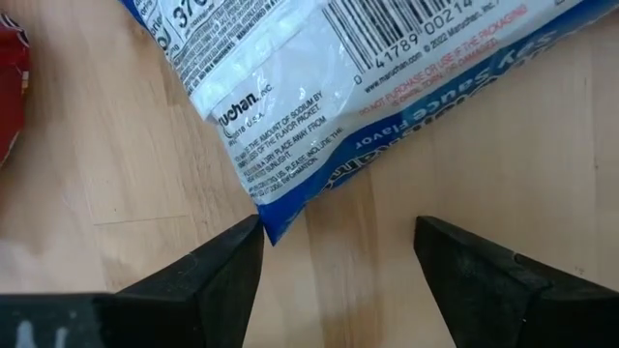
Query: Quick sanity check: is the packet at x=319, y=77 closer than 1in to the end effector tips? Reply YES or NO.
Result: NO.
